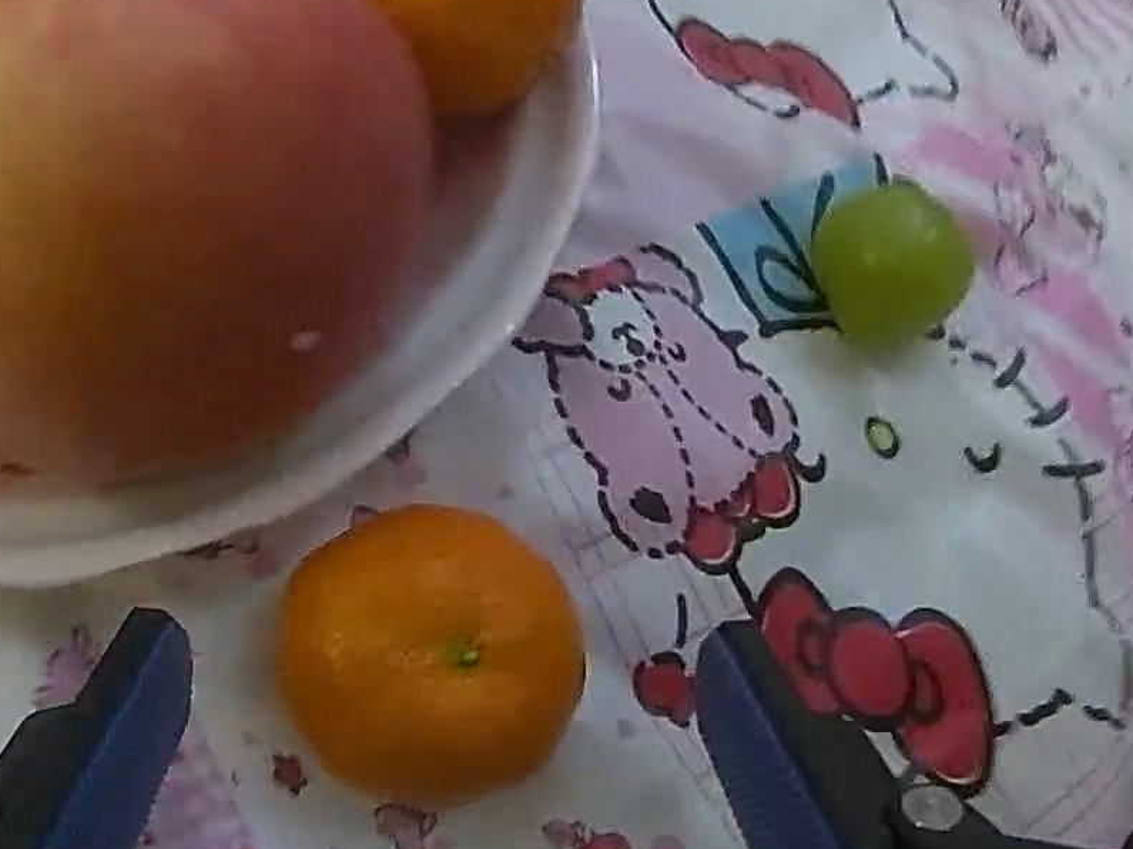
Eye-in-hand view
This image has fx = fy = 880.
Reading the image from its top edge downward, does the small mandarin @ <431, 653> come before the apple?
no
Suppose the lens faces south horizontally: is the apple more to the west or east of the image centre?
east
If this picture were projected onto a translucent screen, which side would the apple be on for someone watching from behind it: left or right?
right
